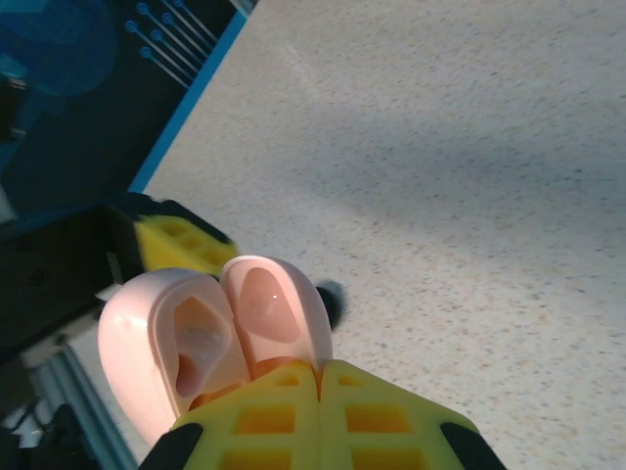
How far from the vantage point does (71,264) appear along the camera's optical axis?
163 mm

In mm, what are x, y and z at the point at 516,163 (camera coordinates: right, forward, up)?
(173, 324, 65)

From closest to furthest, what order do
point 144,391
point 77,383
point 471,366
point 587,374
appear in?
point 144,391 → point 587,374 → point 471,366 → point 77,383

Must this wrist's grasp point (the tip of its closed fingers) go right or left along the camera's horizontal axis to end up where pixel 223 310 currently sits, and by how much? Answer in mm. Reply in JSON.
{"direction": "left", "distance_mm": 22}

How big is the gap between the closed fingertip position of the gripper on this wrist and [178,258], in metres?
0.085

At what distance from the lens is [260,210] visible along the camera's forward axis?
47.9 centimetres

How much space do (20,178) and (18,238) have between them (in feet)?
1.944

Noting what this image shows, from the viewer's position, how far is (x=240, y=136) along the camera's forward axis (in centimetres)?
56.7

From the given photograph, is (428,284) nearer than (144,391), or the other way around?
(144,391)

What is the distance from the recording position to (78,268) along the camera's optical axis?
0.545 ft

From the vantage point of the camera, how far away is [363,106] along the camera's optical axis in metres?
0.450

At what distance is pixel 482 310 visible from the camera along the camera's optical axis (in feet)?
0.965

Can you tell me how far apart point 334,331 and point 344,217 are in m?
0.118

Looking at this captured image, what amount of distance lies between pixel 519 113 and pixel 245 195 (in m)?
0.327

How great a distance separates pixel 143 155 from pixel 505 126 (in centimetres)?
63.1

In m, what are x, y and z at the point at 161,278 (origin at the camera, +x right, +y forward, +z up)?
(-0.031, 0.078, -0.008)

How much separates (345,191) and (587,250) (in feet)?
0.736

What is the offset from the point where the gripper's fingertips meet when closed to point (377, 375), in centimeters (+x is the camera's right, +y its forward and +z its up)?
(5.1, 22.7, -8.0)

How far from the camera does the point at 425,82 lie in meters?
0.413

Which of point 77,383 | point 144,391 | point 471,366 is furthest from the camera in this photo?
point 77,383

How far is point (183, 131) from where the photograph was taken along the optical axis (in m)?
0.668

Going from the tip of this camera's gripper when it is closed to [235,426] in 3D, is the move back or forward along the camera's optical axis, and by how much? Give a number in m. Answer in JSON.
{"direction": "back", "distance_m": 0.028}

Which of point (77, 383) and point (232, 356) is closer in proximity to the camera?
point (232, 356)

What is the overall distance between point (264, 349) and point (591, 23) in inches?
16.31

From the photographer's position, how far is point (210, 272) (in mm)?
149

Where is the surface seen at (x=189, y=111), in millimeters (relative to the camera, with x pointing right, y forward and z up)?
(-231, 703, 235)

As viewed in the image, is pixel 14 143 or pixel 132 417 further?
pixel 14 143
